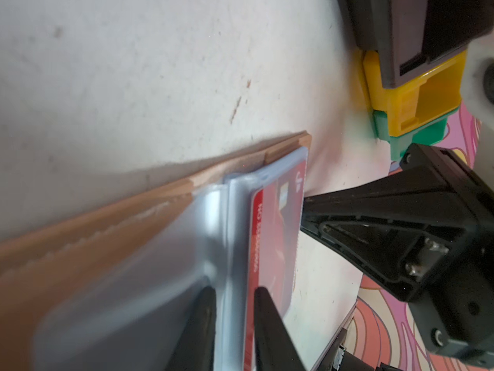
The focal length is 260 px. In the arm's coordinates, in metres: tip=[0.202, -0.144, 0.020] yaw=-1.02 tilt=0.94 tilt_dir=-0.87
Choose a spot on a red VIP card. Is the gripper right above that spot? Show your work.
Red VIP card: pixel (277, 200)
Where the gripper would land: (207, 290)
Gap right in the picture ≈ 0.033 m
Gap up in the picture ≈ 0.025 m
Picture right, in the arm's axes = (cos(yaw), sin(yaw)) = (cos(-1.02), sin(-1.02)) = (0.523, -0.852)
Picture up, in the arm's axes = (-sin(yaw), cos(yaw)) = (0.852, 0.523)
Move = gap right × picture right + gap up × picture up = 0.033 × (0.523, -0.852) + 0.025 × (0.852, 0.523) = (0.039, -0.015) m
New position = tip + move = (0.202, -0.144) + (0.039, -0.015) = (0.241, -0.159) m
Length of the move = √(0.039² + (-0.015)²) = 0.042 m
Lined up (within 0.02 m)? 0.042 ≥ 0.02, so no
